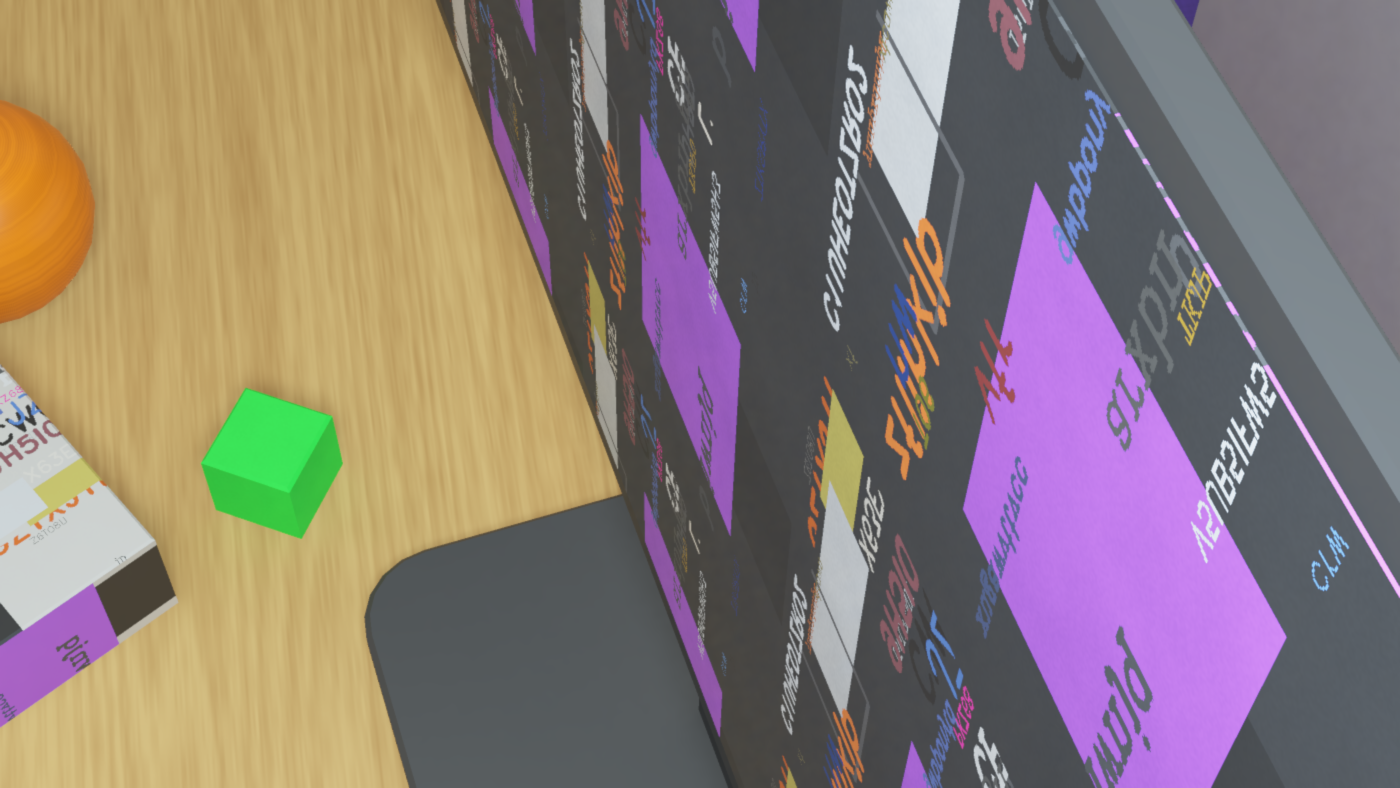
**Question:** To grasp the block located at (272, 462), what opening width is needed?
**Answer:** 0.042 meters wide.

